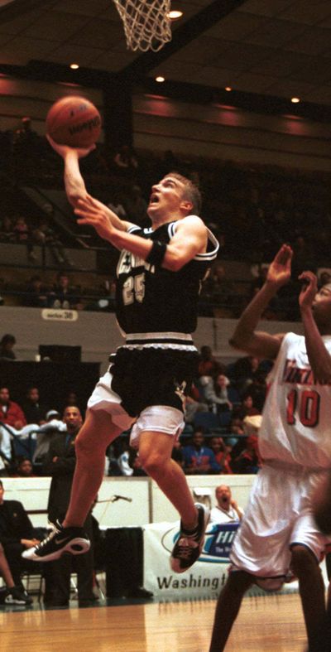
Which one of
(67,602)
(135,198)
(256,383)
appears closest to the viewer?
(67,602)

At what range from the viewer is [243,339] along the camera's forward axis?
5438 mm

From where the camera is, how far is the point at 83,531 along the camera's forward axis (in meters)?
5.80

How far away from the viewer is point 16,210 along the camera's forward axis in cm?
2189

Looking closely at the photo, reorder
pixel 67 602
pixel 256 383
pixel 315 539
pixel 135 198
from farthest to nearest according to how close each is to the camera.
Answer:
1. pixel 135 198
2. pixel 256 383
3. pixel 67 602
4. pixel 315 539

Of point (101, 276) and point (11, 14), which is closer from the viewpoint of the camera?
point (11, 14)

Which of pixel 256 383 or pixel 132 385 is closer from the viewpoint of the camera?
pixel 132 385

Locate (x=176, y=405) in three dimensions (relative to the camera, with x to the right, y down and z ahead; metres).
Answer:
(0.06, 0.42, 5.43)

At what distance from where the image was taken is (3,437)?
49.1ft

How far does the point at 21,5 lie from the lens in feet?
42.6

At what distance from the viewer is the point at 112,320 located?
795 inches

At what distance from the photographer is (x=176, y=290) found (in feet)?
18.0

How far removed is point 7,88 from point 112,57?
8.79ft

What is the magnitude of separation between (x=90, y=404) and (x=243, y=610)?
527cm

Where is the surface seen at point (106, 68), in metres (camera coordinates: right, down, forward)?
(-1.33, -5.80, 22.91)

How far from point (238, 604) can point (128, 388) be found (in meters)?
1.30

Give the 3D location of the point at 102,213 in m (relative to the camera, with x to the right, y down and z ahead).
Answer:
(-0.32, -0.56, 5.08)

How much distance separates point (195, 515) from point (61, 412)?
1225 cm

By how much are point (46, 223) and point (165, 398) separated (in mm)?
16776

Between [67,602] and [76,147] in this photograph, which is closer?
[76,147]

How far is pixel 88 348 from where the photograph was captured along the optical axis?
20.0 meters

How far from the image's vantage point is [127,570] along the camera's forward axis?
12234 millimetres

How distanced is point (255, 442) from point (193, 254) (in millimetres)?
10909
